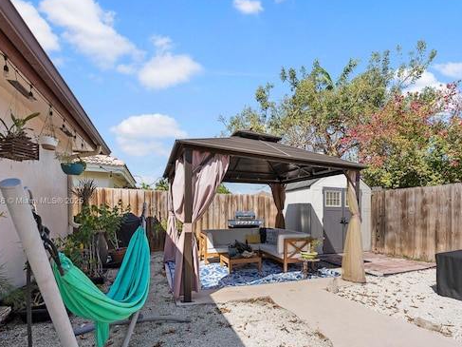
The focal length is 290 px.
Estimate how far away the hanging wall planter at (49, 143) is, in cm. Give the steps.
Edge pixels: (39, 143), (58, 143)
Actual size ≈ 24.3 cm
Size in pixels = 58 - 39 = 19 px
Distance = focal length * actual size / size in pixels = 290 * 24.3 / 19 = 370.9 cm
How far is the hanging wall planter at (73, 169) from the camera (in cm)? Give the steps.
Edge pixels: (60, 168), (85, 168)
Actual size ≈ 39.4 cm
Size in pixels = 85 - 60 = 25 px
Distance = focal length * actual size / size in pixels = 290 * 39.4 / 25 = 457.0 cm
